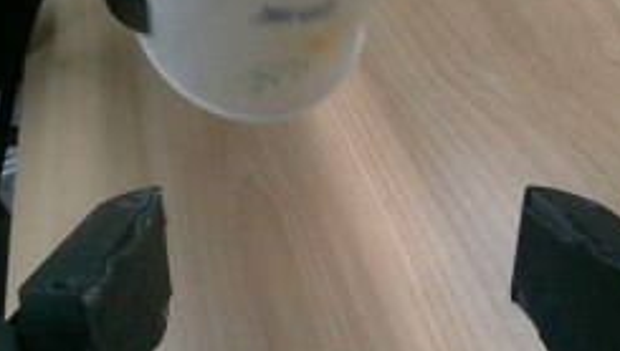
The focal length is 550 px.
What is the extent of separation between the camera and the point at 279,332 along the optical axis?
0.696ft

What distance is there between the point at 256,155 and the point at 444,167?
9.0 cm

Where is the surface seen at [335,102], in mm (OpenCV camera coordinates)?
(13, -37, 282)

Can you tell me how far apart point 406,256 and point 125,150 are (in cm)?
16.7

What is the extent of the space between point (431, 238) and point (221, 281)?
0.294 ft

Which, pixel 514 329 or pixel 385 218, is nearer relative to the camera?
pixel 514 329

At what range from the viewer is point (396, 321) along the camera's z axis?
20.4 cm

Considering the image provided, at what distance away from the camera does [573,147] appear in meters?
0.233

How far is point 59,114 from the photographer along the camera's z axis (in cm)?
33.3

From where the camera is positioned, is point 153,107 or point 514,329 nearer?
point 514,329

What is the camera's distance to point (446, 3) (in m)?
0.308

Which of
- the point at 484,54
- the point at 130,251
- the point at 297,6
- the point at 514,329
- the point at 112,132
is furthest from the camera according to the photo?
the point at 112,132

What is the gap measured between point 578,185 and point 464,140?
5.1 cm

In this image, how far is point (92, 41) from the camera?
37.3cm

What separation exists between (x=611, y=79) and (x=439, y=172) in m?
0.090

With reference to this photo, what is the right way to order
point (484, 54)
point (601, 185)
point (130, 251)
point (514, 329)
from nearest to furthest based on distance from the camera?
point (130, 251) < point (514, 329) < point (601, 185) < point (484, 54)

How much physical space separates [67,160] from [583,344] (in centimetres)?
28.7

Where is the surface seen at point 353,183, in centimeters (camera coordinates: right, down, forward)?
(1.9, 0.4, 24.8)

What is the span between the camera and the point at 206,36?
0.124 meters

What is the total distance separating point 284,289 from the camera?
223 millimetres

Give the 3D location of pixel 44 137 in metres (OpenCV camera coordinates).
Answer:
(-0.158, -0.022, 0.323)

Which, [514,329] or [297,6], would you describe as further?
[514,329]

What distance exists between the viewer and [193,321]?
0.224m
